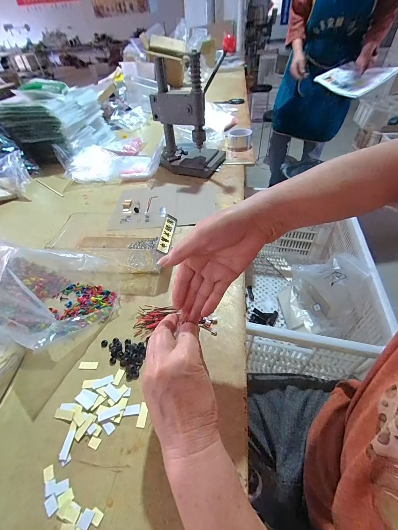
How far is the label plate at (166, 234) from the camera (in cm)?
47.0
